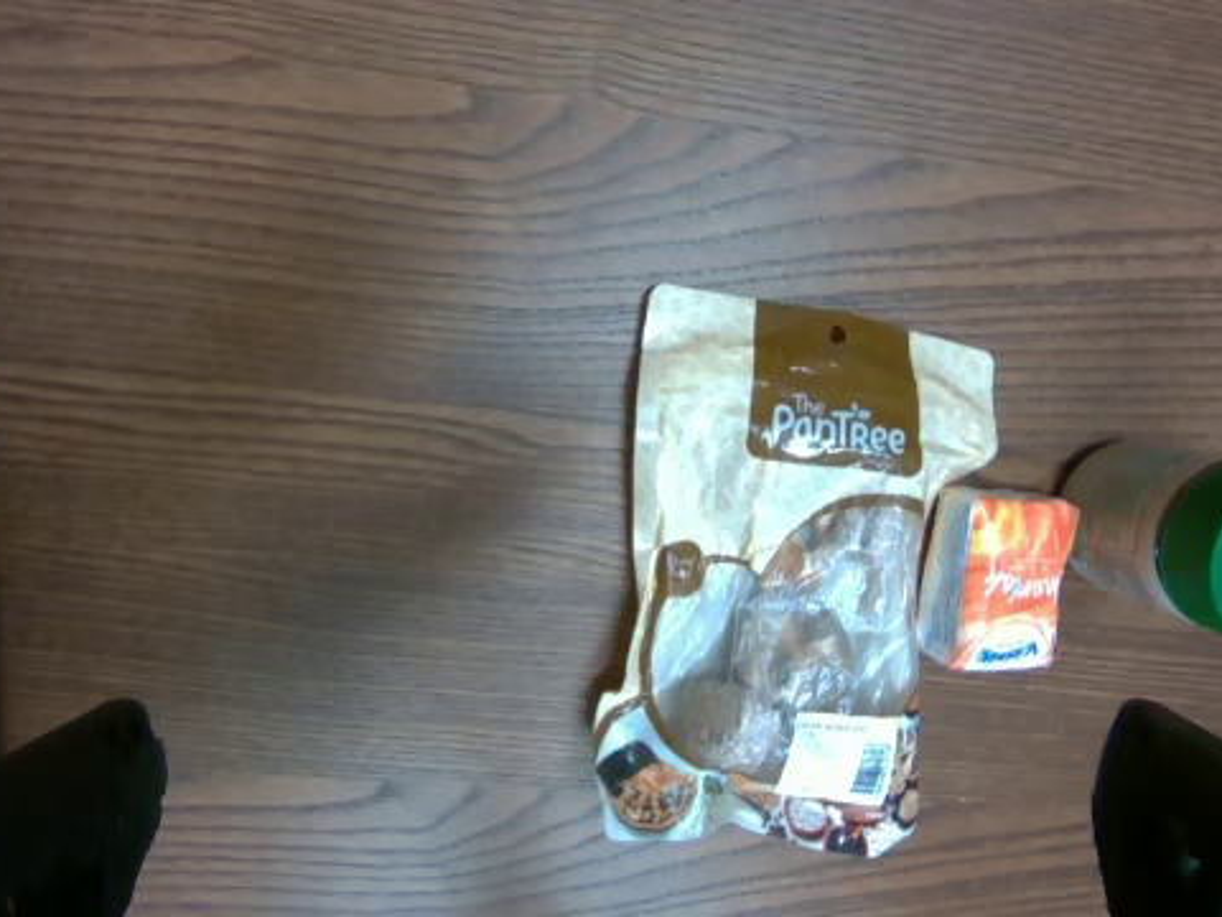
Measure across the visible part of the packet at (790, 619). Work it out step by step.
Real size ≈ 21.4 cm
Edge pixels: (764, 831), (828, 311)
Apparent size = sqrt((828 - 764)^2 + (831 - 311)^2) = 524 px
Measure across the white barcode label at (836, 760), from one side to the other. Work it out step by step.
Real size ≈ 3.5 cm
Edge pixels: (832, 801), (842, 717)
Apparent size = sqrt((842 - 832)^2 + (801 - 717)^2) = 85 px
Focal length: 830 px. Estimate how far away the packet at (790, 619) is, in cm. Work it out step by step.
Depth = focal length * real size / apparent size = 830 * 21.4 / 524 = 33.9 cm
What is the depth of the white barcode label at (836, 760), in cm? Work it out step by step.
Depth = focal length * real size / apparent size = 830 * 3.5 / 85 = 34.2 cm
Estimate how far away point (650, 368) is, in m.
0.33
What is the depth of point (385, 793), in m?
0.35
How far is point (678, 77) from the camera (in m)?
0.32
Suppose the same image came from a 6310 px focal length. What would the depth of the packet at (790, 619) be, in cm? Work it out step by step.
Depth = focal length * real size / apparent size = 6310 * 21.4 / 524 = 257.7 cm
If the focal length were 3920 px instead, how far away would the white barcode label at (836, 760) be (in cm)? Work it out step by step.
Depth = focal length * real size / apparent size = 3920 * 3.5 / 85 = 161.4 cm
